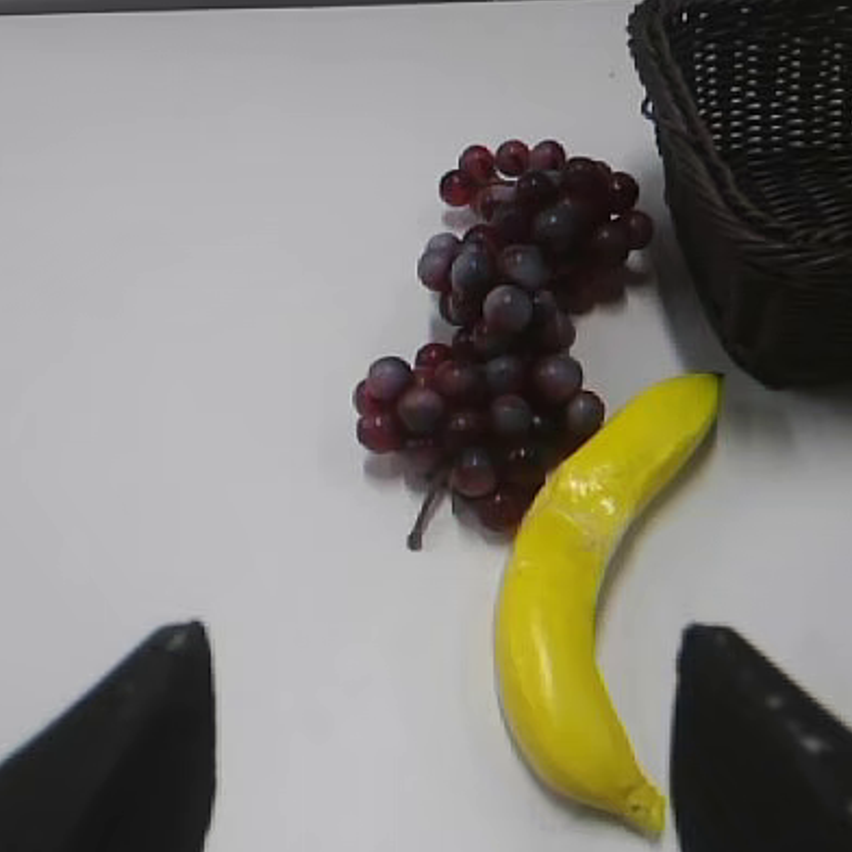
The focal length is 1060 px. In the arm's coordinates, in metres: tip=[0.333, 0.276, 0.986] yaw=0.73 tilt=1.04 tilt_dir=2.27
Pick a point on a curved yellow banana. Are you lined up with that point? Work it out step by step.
Curved yellow banana: at (581, 596)
Where the gripper would land, going straight down: below the picture
Gap right in the picture: about 0.062 m
Gap up in the picture: about 0.126 m
Picture right, in the arm's axes = (cos(yaw), sin(yaw)) = (cos(0.73), sin(0.73)) = (0.745, 0.667)
Picture up, in the arm's axes = (-sin(yaw), cos(yaw)) = (-0.667, 0.745)
Move = gap right * picture right + gap up * picture up = 0.062 * (0.745, 0.667) + 0.126 * (-0.667, 0.745) = (-0.038, 0.135) m
New position = tip + move = (0.333, 0.276) + (-0.038, 0.135) = (0.295, 0.411) m
Distance to move = sqrt((-0.038)^2 + 0.135^2) = 0.140 m
Lined up (within 0.02 m)? 0.140 >= 0.02, so no
